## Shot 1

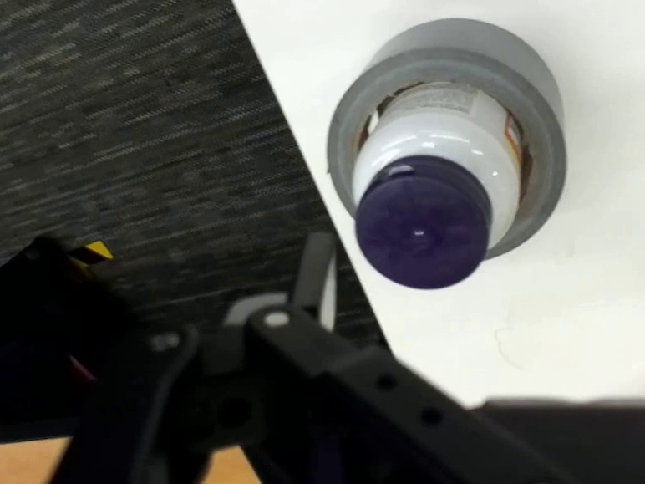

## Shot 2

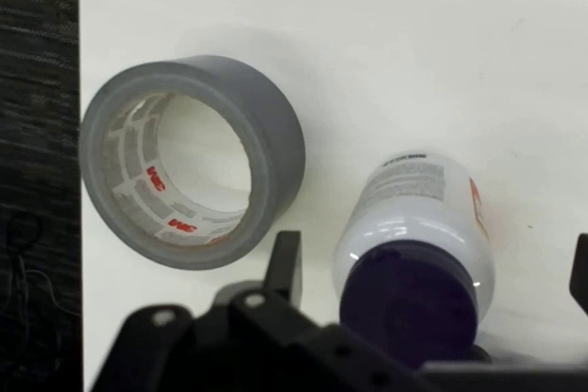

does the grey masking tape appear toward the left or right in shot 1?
right
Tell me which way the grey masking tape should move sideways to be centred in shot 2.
right
